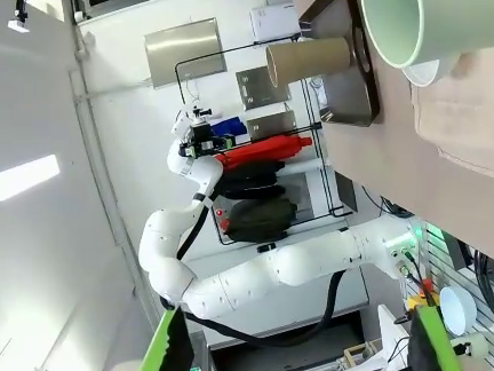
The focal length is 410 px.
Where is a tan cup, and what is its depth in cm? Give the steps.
Location: (294, 62)
Edge pixels: (307, 41), (311, 77)
Size in the image = sqrt((311 - 307)^2 + (77 - 41)^2) = 36 px
True size: about 7.1 cm
Depth = focal length * true size / size in the image = 410 * 7.1 / 36 = 80.9 cm
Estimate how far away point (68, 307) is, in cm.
275.2
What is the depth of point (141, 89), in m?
4.032
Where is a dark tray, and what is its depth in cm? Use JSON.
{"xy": [332, 16], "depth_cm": 82.4}
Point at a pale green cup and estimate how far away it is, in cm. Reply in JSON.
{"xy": [437, 0], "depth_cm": 20.6}
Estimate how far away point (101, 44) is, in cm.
384.6
